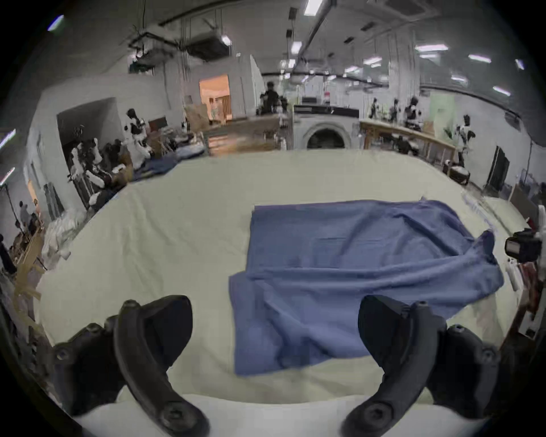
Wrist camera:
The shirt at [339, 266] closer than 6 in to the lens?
no
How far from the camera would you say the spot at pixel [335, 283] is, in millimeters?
about 222 mm
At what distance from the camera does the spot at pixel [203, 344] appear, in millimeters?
about 164 mm
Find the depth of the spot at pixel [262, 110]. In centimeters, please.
about 220.5 cm
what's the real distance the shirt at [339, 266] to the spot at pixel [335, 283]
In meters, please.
about 0.034 m
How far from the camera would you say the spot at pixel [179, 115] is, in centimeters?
about 418.5 cm
